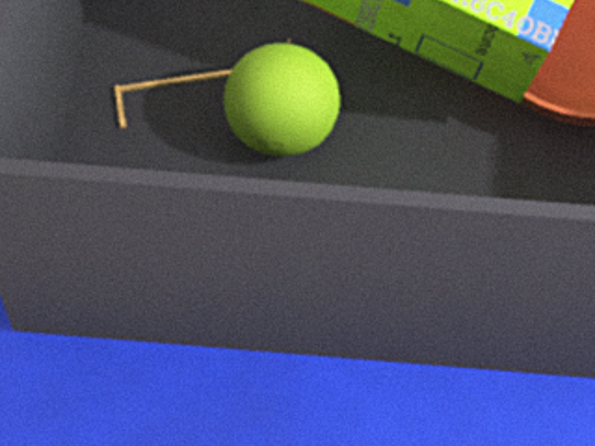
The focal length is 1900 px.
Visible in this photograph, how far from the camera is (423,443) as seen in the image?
95.7 cm

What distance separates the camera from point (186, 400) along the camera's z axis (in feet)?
3.184

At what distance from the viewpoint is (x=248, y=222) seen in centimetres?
85.7

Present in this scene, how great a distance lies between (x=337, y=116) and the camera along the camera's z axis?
1.045m

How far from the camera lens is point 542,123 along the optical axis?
3.415ft

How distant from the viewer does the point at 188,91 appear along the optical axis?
1.054 m
